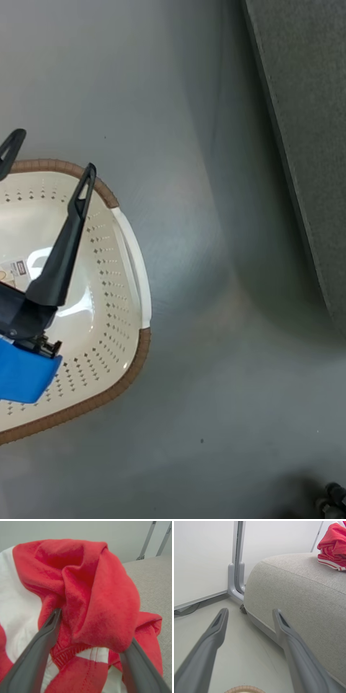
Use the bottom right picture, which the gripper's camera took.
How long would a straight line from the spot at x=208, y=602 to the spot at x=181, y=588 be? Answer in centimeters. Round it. Approx. 22 cm
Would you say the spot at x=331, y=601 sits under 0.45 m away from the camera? Yes
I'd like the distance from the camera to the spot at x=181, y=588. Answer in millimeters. Approx. 493 mm
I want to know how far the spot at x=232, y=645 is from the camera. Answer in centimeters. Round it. Approx. 50 cm
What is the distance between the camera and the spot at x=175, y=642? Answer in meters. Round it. Approx. 0.46 m
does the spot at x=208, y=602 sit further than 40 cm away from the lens Yes
